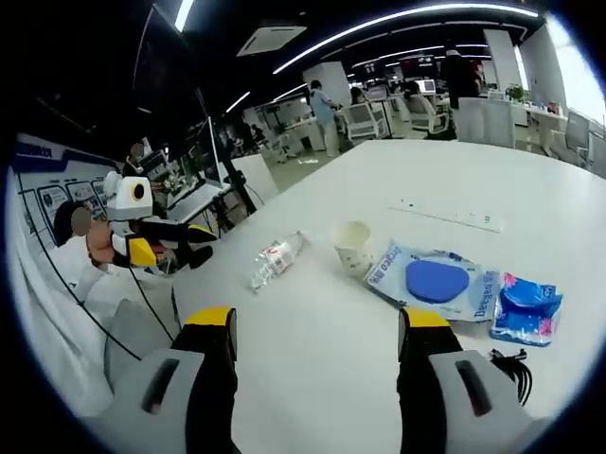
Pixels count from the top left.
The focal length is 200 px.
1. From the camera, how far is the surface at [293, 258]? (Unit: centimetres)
41.5 cm.
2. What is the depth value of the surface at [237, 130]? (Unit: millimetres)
I'd say 4721 mm.
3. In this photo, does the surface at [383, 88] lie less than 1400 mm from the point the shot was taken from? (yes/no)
No
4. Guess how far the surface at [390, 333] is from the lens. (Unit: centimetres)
Close to 23.2 cm.
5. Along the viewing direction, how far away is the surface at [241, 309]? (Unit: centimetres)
It's roughly 35.7 cm from the lens.
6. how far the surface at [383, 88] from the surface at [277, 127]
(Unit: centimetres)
My estimate is 311.4 cm.
